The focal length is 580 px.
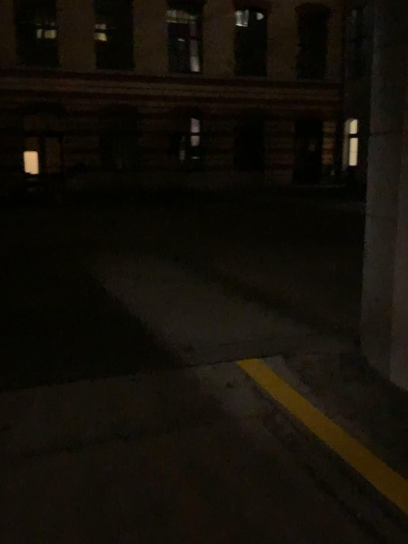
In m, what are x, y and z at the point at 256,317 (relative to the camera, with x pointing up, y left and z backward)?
(-0.38, -0.44, -4.88)

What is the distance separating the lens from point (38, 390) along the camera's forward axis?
134 inches

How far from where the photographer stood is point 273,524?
2.27 meters

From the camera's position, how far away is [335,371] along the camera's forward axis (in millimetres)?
3665

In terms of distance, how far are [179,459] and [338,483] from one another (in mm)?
705

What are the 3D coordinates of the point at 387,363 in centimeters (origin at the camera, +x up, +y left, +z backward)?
(-56, -112, -359)

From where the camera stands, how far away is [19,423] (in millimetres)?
2994

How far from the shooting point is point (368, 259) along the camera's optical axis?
372cm

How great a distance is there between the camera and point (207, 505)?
237cm

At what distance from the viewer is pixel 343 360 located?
3.82m

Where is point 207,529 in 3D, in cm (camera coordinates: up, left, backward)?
(-97, -1, -222)

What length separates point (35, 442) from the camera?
9.23 ft

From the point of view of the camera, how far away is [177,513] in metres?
2.31

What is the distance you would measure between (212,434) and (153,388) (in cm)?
65
